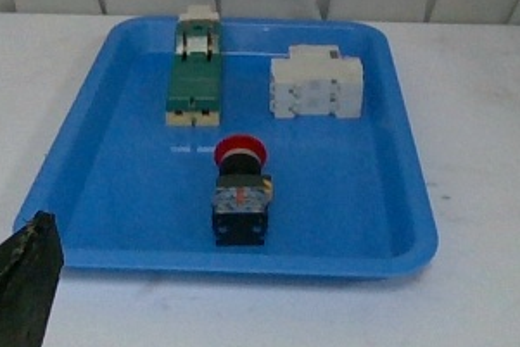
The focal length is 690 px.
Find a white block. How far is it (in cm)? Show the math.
Position in the image: (315, 83)
Edge pixels: (270, 82), (363, 82)
Size in pixels = 363 − 270 = 93 px
Real size ≈ 7.9 cm
Distance from the camera = focal length × real size ÷ size in pixels = 690 × 7.9 ÷ 93 = 58.6 cm
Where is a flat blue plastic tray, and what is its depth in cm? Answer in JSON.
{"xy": [228, 264], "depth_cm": 41.2}
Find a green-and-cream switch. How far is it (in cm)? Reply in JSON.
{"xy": [196, 90], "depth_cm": 57.2}
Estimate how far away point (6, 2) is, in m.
0.737
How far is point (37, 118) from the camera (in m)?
0.583
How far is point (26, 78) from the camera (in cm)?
63.9
